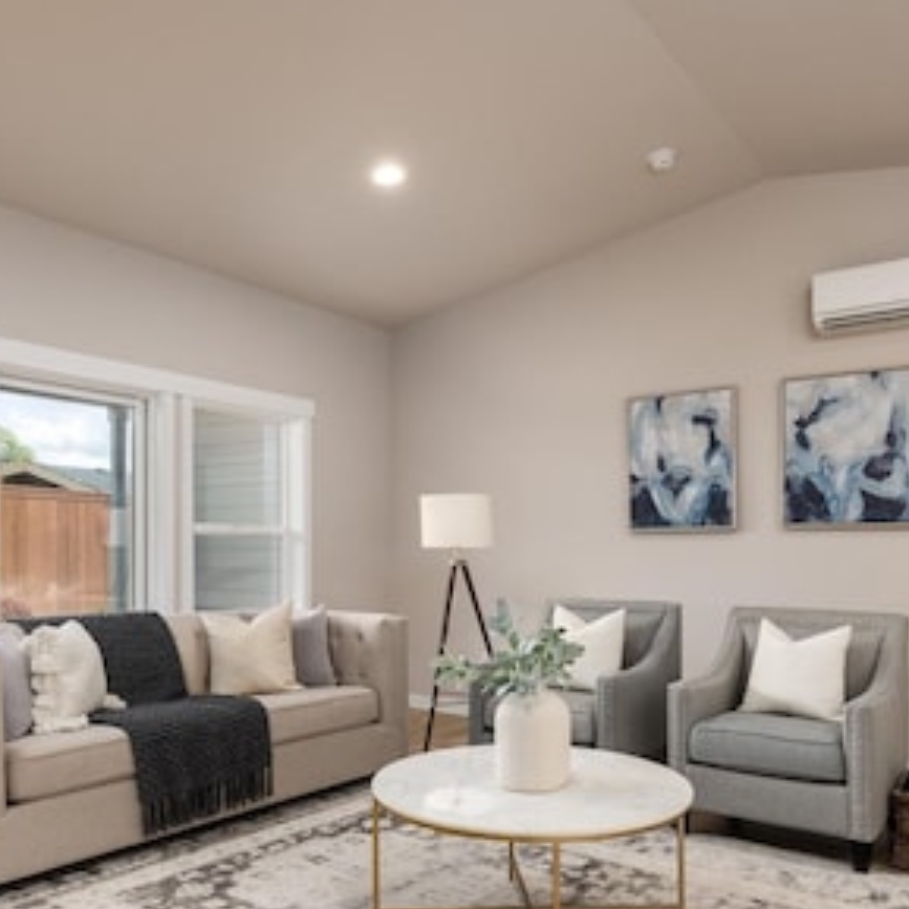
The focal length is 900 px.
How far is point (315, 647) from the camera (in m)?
4.133
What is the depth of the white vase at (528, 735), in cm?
248.8
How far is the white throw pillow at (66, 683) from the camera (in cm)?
321.5
